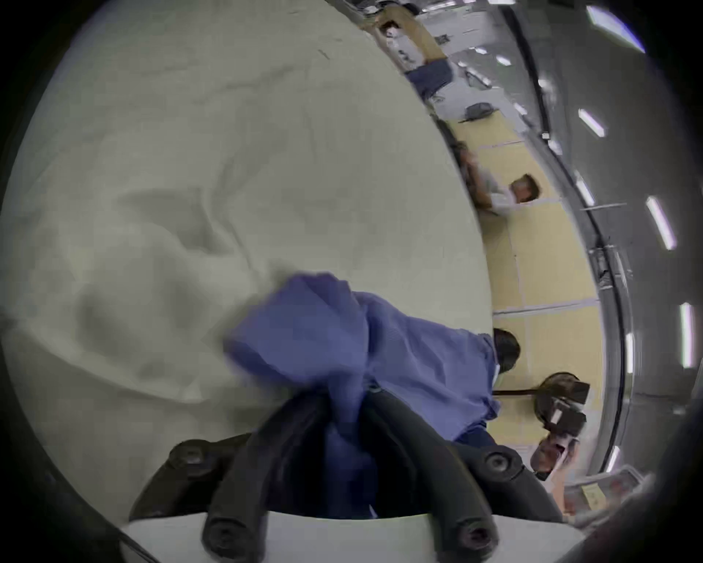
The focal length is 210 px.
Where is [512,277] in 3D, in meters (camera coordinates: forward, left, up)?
(1.343, -1.277, 0.039)

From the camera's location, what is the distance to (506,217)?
149.4 centimetres

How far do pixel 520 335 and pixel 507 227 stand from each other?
932 millimetres

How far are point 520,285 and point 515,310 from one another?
0.661 feet

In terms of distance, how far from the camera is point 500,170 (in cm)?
163.9

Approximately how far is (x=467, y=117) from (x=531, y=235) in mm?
2179

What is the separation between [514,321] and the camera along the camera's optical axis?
4.072 feet

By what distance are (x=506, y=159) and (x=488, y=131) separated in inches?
25.67

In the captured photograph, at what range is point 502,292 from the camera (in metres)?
1.363

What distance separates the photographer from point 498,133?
1.741 meters

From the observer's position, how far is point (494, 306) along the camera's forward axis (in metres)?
1.376

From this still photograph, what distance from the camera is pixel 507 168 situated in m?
1.591

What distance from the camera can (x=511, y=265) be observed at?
1372mm

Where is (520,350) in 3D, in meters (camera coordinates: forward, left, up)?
(1.149, -1.239, -0.499)

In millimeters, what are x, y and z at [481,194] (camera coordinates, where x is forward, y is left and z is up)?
(1256, -957, 650)

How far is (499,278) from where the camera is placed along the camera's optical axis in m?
1.415

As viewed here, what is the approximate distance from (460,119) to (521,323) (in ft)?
9.610

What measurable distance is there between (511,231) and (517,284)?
49.2 centimetres
